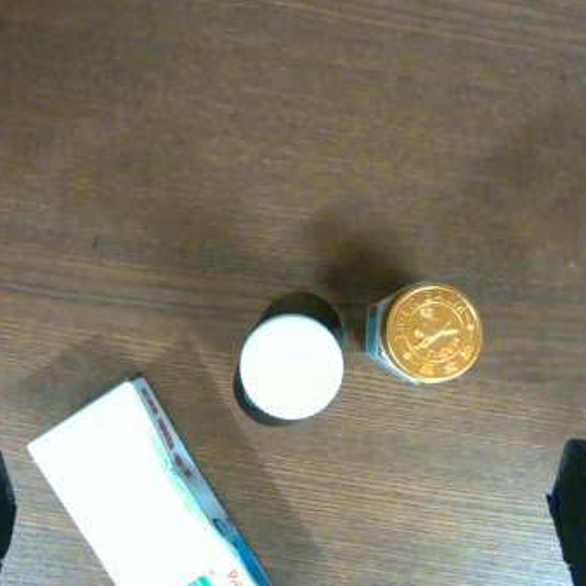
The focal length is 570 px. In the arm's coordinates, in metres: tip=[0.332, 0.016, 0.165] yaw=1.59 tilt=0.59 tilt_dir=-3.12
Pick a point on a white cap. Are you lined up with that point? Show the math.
White cap: at (292, 354)
Going straight down, the gripper lands at: (284, 423)
Error right in the picture ≈ 0.001 m
Error up in the picture ≈ 0.020 m
Picture right, in the arm's axes = (cos(yaw), sin(yaw)) = (cos(1.59), sin(1.59)) = (-0.019, 1.000)
Picture up, in the arm's axes = (-sin(yaw), cos(yaw)) = (-1.000, -0.019)
Move = error right · picture right + error up · picture up = 0.001 · (-0.019, 1.000) + 0.020 · (-1.000, -0.019) = (-0.020, 0.001) m
New position = tip + move = (0.332, 0.016) + (-0.020, 0.001) = (0.312, 0.017) m
Distance to move = √((-0.020)² + 0.001²) = 0.02002 m
Lined up (within 0.02 m)? 0.02002 ≥ 0.02, so no
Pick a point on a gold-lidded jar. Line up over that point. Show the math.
Gold-lidded jar: at (422, 323)
Going straight down, the gripper lands at: (284, 423)
Error right in the picture ≈ 0.054 m
Error up in the picture ≈ 0.033 m
Picture right, in the arm's axes = (cos(yaw), sin(yaw)) = (cos(1.59), sin(1.59)) = (-0.019, 1.000)
Picture up, in the arm's axes = (-sin(yaw), cos(yaw)) = (-1.000, -0.019)
Move = error right · picture right + error up · picture up = 0.054 · (-0.019, 1.000) + 0.033 · (-1.000, -0.019) = (-0.034, 0.053) m
New position = tip + move = (0.332, 0.016) + (-0.034, 0.053) = (0.298, 0.069) m
Distance to move = √((-0.034)² + 0.053²) = 0.063 m
Lined up before moving (within 0.02 m)? 0.063 ≥ 0.02, so no
